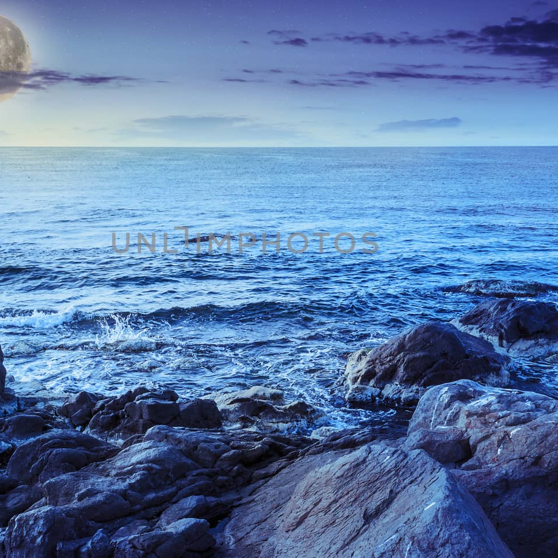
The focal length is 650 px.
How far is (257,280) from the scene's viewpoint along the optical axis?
3656 cm

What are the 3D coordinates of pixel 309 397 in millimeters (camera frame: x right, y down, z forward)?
(961, 3787, 21261)

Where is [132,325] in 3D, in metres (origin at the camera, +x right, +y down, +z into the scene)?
(-6.51, 2.06, 28.65)

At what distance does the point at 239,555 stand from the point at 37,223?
51359 mm

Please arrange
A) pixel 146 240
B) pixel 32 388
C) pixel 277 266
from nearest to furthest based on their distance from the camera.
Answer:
1. pixel 32 388
2. pixel 277 266
3. pixel 146 240

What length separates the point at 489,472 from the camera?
34.7 feet

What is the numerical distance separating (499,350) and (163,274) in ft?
65.3

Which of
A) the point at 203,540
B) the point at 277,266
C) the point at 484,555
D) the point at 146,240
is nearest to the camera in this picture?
the point at 484,555

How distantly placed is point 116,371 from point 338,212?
47.8m

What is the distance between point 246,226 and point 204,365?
35.4 meters

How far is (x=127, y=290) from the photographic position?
113 ft

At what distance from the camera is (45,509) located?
11.9 metres

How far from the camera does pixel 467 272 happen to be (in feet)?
126

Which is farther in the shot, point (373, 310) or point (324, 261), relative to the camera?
point (324, 261)

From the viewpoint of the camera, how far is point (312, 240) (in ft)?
166

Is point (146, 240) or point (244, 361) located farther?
point (146, 240)

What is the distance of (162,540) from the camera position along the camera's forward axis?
36.7 ft

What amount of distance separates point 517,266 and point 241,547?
32.6m

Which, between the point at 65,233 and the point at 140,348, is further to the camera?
the point at 65,233

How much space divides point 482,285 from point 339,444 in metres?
22.0

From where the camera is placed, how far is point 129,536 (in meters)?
11.3

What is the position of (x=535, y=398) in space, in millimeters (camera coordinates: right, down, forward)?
(4749, 2199, 12559)

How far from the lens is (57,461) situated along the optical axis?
48.7ft
